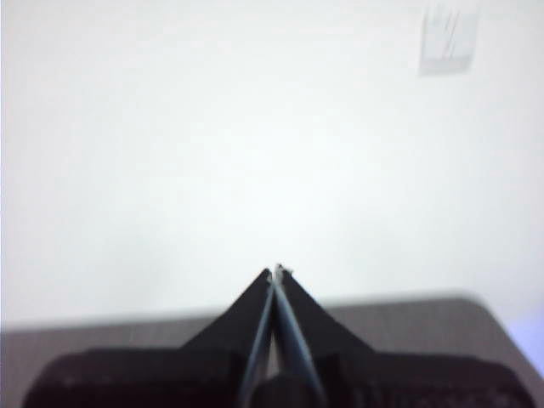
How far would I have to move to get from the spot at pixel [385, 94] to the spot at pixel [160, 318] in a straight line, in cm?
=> My estimate is 65.1 cm.
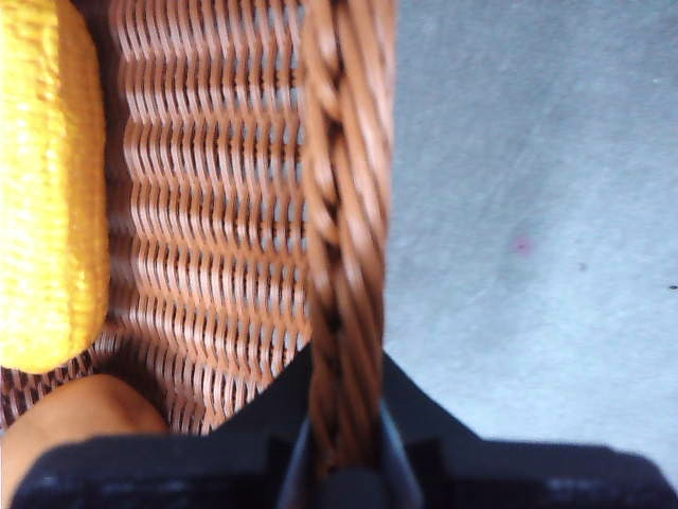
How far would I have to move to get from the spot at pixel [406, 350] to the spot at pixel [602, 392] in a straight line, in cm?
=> My estimate is 12.5 cm.
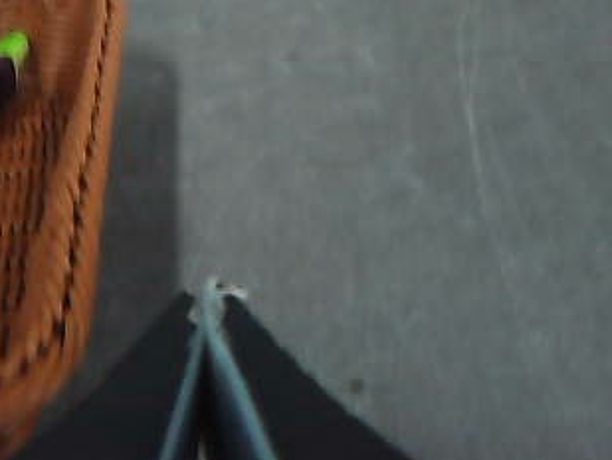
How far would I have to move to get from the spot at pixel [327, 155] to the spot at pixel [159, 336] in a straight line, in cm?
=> My estimate is 31.4 cm.
